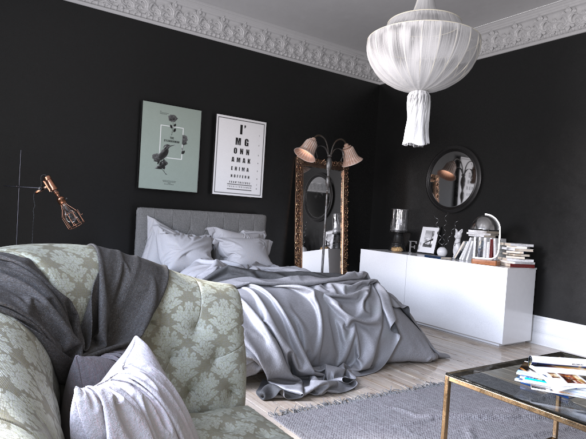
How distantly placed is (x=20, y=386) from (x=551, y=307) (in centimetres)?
589

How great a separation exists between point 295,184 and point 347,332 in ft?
11.1

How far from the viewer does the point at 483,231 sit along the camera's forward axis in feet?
20.2

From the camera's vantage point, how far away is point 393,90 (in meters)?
7.99

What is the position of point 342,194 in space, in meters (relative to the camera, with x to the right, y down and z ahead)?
(0.76, -0.54, 7.84)

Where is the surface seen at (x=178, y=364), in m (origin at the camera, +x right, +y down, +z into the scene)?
(-0.49, 0.59, 2.20)

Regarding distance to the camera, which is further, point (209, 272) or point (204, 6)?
point (204, 6)

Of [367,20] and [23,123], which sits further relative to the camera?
[367,20]

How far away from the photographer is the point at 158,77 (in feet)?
20.4

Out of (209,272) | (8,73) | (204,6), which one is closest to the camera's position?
(209,272)

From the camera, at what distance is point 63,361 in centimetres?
154

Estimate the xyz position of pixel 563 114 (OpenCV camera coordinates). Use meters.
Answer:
(3.06, -1.30, 5.74)

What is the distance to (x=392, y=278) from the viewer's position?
22.8 ft

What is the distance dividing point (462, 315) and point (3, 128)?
5.49 metres

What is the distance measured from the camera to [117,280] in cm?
205

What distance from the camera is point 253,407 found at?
11.2 feet

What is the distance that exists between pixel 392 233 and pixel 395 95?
217cm

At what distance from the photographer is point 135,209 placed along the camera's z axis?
6.16 metres

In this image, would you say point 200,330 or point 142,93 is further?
point 142,93

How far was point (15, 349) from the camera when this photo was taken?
1.24 meters

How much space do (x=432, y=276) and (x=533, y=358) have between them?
4011mm

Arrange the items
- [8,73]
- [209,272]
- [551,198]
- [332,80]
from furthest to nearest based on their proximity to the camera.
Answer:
[332,80] → [551,198] → [8,73] → [209,272]

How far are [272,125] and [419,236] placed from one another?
2657mm
